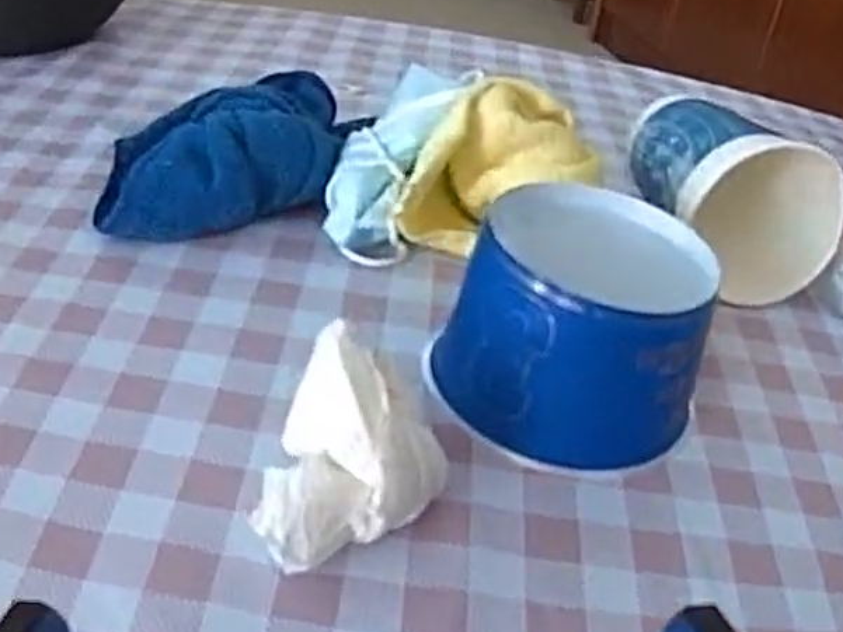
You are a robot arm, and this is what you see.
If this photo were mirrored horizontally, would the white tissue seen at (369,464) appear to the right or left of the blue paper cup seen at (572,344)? right
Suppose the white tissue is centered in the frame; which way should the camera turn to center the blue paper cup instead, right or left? right
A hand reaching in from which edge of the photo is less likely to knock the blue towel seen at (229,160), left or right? right
